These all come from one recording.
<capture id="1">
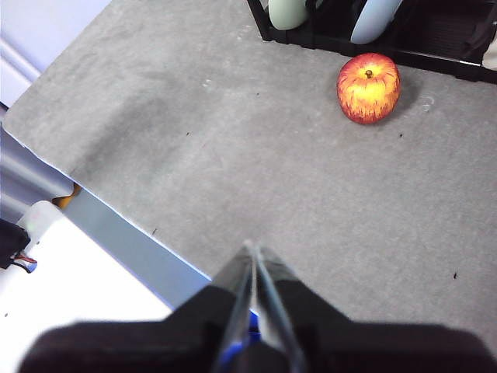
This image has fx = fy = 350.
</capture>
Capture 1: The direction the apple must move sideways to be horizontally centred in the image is left.
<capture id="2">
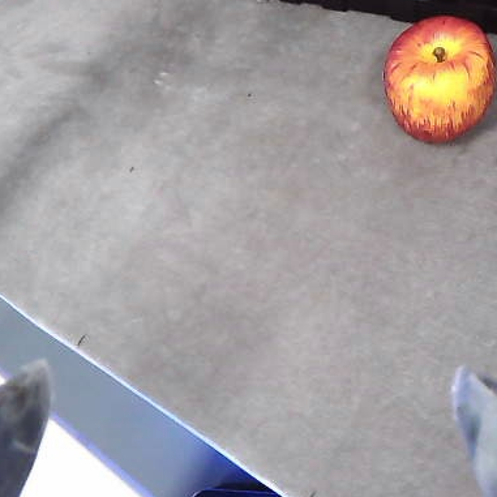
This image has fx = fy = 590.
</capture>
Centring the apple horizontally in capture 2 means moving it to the left.
